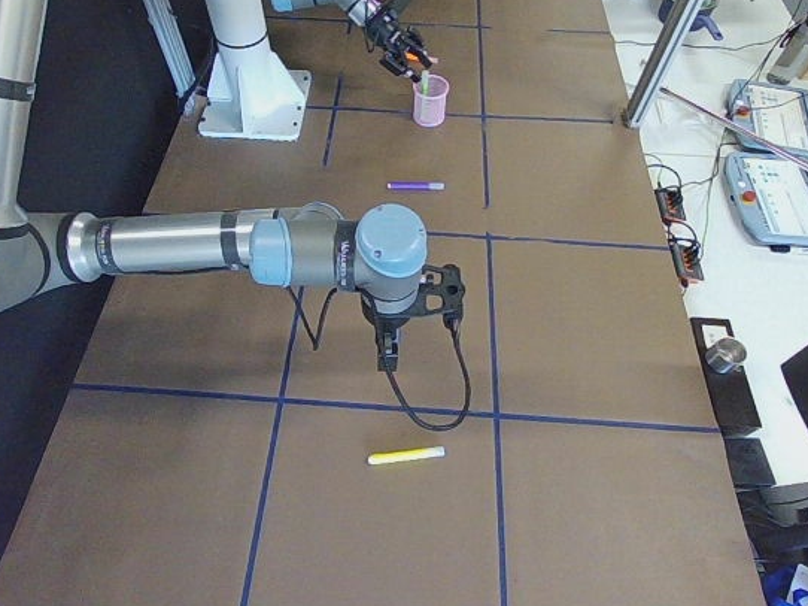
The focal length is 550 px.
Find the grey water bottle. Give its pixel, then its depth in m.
(799, 44), 1.583 m
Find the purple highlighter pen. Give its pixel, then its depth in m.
(391, 185), 1.321 m
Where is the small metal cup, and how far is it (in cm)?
(726, 354), 109.1 cm
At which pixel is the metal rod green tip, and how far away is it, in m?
(790, 155), 1.466 m
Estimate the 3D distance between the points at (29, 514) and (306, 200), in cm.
78.5
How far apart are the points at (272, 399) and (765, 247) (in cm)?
121.6
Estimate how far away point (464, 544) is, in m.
0.889
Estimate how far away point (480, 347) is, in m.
1.084
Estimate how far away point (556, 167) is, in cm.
135.8
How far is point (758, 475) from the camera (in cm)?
101.7
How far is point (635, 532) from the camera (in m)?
0.898
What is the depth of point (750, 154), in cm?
150.0
